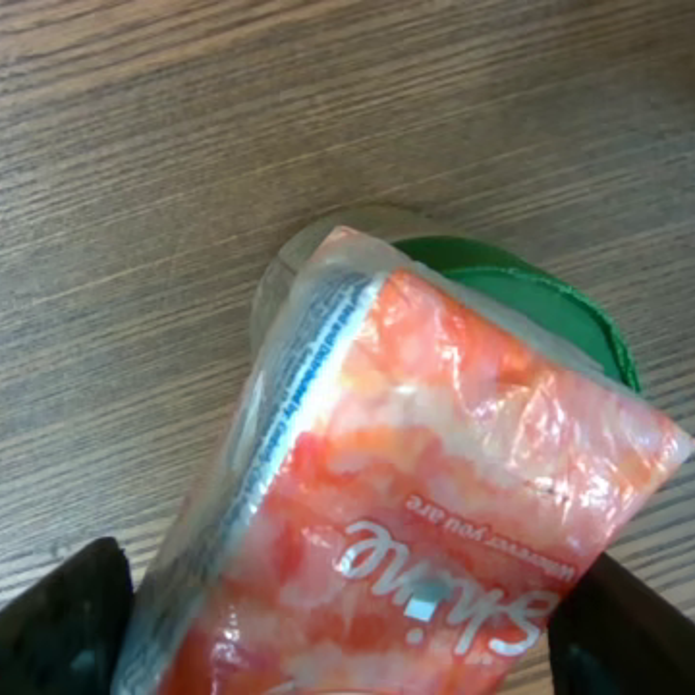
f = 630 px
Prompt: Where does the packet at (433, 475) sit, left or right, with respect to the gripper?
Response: right

